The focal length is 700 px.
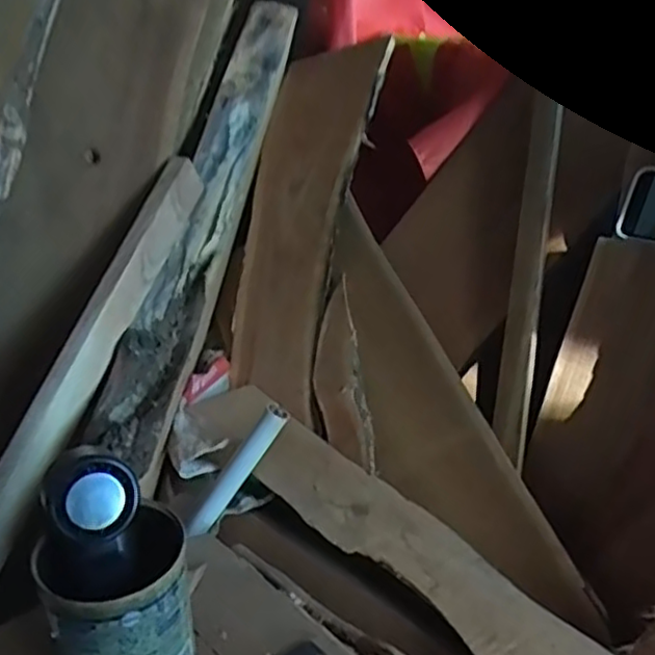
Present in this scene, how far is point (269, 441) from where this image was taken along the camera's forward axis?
2.315 feet

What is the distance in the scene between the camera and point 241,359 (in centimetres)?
94.7

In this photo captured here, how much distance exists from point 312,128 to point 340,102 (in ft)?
0.184

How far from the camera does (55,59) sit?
75.1 cm

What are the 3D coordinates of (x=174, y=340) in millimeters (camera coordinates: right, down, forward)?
(-168, 14, 767)

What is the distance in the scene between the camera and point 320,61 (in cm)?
114.1

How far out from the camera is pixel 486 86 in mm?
925

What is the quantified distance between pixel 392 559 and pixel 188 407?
0.328m

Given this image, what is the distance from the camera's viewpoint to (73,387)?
26.98 inches

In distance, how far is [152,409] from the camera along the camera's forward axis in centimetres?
69.1

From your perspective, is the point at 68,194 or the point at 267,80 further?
the point at 267,80

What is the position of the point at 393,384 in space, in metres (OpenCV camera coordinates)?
(0.074, 0.064, 0.787)

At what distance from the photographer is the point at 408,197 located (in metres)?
0.964

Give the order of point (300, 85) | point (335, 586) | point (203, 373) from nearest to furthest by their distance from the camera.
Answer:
point (335, 586)
point (203, 373)
point (300, 85)

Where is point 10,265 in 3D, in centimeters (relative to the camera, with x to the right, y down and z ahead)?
(-33.7, -6.6, 74.8)

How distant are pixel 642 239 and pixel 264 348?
18.66 inches

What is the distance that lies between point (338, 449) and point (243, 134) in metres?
0.441

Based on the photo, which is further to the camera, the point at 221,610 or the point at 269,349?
the point at 269,349

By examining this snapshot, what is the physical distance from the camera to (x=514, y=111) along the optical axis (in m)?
0.870

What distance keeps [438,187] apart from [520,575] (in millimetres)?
504

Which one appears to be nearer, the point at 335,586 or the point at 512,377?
the point at 335,586

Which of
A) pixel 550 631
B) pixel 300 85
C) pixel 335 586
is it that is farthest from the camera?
pixel 300 85

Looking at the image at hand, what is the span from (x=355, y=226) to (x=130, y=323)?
1.083ft
